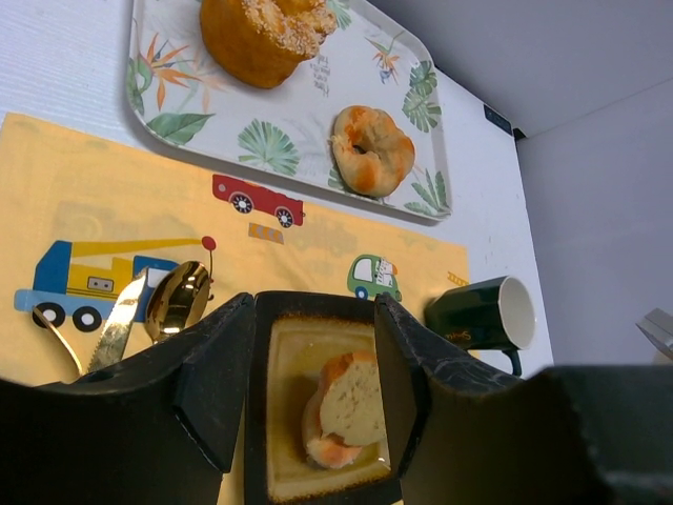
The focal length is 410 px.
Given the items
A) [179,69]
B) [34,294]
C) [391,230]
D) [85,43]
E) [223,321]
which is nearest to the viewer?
[223,321]

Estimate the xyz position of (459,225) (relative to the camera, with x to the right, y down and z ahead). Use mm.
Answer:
(201, -47, 636)

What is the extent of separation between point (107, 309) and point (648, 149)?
876 millimetres

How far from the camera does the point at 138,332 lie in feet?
1.010

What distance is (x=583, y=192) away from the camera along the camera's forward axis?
80.2 centimetres

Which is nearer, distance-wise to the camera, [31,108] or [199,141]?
[31,108]

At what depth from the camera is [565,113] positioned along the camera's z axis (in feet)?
2.686

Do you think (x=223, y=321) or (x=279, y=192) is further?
(x=279, y=192)

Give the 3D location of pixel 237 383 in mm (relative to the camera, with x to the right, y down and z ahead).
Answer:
(-27, 37, 120)

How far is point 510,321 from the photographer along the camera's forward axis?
450 millimetres

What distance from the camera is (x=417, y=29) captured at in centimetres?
66.0

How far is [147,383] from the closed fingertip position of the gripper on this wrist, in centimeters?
8.4

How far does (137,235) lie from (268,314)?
12.4cm

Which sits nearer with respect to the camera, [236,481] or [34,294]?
[34,294]

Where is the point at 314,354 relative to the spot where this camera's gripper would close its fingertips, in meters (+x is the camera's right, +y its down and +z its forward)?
(-0.008, 0.078, 0.251)

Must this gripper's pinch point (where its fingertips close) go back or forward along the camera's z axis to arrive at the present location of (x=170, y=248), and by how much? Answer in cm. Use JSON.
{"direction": "forward", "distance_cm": 18.8}

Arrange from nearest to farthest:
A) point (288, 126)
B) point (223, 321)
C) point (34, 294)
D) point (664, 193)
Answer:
1. point (223, 321)
2. point (34, 294)
3. point (288, 126)
4. point (664, 193)

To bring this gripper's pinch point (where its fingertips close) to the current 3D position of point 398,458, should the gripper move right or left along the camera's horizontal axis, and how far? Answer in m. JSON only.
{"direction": "right", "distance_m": 0.022}

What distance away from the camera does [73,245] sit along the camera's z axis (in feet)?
0.961

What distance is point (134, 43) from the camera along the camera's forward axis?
34.5cm

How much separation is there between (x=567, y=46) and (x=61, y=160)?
2.446ft

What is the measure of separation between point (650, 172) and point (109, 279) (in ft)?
2.805

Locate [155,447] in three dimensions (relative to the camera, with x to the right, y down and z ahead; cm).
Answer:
(-2.8, 3.1, 6.6)

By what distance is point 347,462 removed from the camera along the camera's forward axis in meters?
0.360

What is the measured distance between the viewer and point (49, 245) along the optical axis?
284 mm

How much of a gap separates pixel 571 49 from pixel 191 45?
0.620 m

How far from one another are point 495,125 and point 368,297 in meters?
0.539
